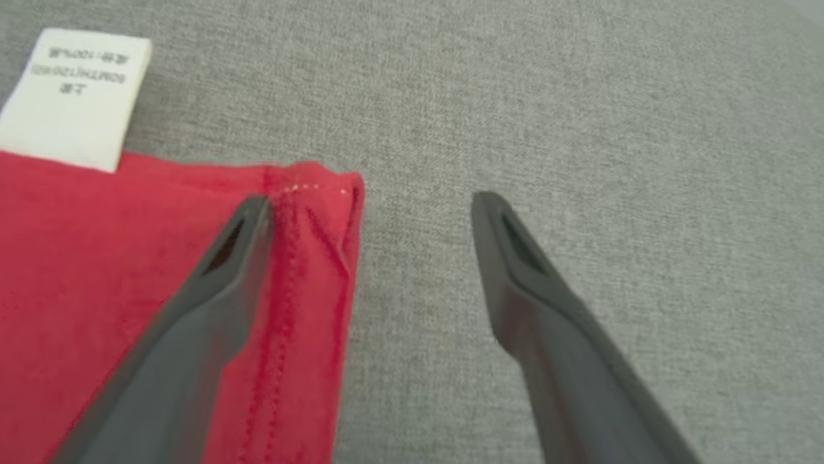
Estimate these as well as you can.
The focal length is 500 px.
To fit around the white care label, the fingers should spread 2.6cm.
The camera depth at the white care label is 10.7cm.
